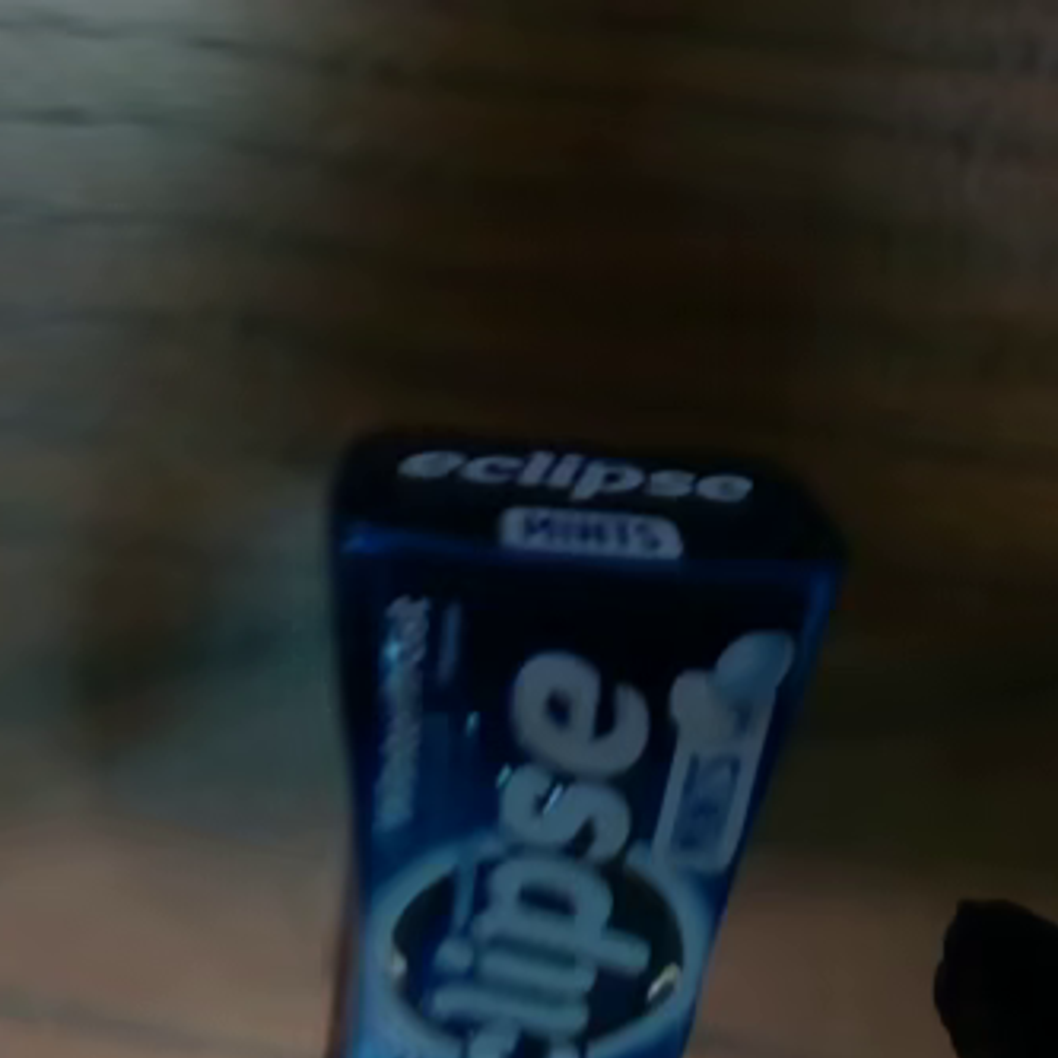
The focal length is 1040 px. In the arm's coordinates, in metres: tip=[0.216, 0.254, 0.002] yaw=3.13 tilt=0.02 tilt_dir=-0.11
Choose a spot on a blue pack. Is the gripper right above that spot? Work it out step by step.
Blue pack: pixel (576, 834)
Going straight down, the gripper lands at: (471, 901)
Offset right in the picture: about 0.010 m
Offset up in the picture: about 0.012 m
Picture right, in the arm's axes = (cos(yaw), sin(yaw)) = (cos(3.13), sin(3.13)) = (-1.000, 0.012)
Picture up, in the arm's axes = (-sin(yaw), cos(yaw)) = (-0.012, -1.000)
Move = offset right * picture right + offset up * picture up = 0.010 * (-1.000, 0.012) + 0.012 * (-0.012, -1.000) = (-0.010, -0.012) m
Goal = tip + move = (0.216, 0.254) + (-0.010, -0.012) = (0.206, 0.242) m
Length of the move = sqrt((-0.010)^2 + (-0.012)^2) = 0.016 m
Lined up (within 0.02 m)? 0.016 < 0.02, so yes
